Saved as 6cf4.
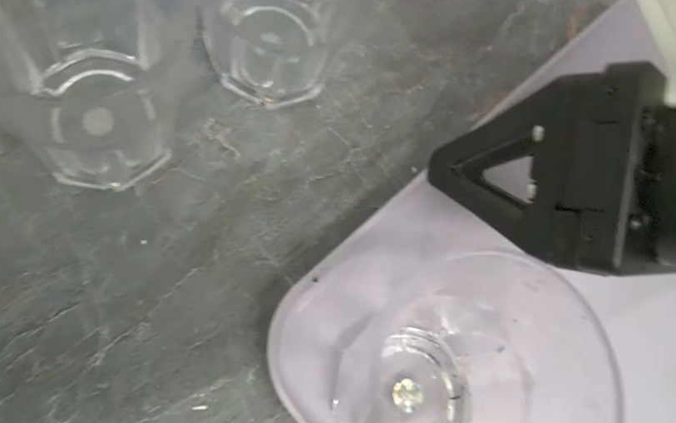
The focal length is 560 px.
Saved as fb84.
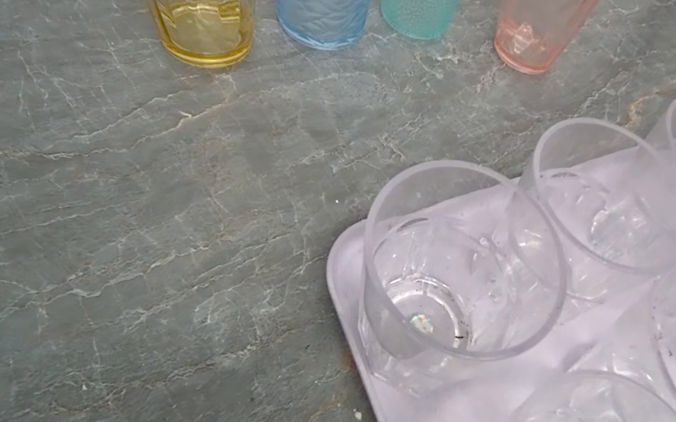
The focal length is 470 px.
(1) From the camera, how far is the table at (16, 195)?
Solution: 28.2 centimeters
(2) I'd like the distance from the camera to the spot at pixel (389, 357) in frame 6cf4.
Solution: 25.5 centimeters
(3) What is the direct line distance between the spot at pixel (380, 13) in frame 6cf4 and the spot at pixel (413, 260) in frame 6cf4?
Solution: 13.5 centimeters
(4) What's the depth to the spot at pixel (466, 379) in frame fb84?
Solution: 23.9 centimeters
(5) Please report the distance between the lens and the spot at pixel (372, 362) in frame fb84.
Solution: 23.6 centimeters
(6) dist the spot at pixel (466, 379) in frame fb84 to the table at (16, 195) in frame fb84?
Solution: 25.4 centimeters
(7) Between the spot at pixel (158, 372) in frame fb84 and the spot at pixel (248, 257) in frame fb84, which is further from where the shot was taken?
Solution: the spot at pixel (248, 257) in frame fb84
